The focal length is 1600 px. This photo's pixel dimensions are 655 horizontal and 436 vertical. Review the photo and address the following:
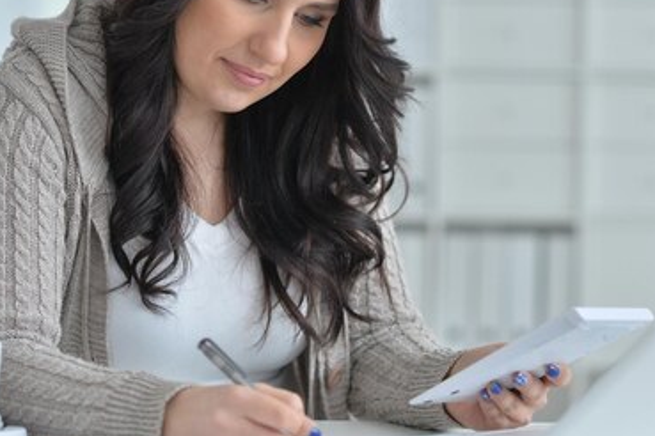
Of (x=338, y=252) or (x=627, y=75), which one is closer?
(x=338, y=252)

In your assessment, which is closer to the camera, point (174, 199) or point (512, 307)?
point (174, 199)

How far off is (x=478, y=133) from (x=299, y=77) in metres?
1.75

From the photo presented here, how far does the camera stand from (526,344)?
123 cm

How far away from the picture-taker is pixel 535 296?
3580 mm

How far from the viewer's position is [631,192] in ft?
11.7

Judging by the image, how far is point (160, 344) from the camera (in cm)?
172

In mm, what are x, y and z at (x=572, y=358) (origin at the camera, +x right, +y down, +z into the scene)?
(208, 120, 1359)

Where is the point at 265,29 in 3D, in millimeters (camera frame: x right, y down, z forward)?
(-63, -193, 1635)

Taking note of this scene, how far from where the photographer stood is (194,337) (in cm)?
172

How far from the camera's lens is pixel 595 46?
3.54 meters

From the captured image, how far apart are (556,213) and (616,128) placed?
236 millimetres

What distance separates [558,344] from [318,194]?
63 centimetres

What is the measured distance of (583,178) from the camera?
139 inches

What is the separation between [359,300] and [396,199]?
5.38 feet

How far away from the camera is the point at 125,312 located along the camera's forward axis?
1.70m

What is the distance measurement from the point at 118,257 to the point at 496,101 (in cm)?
200

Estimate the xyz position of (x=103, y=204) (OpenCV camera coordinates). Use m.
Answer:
(-0.23, -0.01, 1.65)

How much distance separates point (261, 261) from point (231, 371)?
1.64ft

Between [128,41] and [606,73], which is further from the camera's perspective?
[606,73]

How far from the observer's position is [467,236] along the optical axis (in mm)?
3595
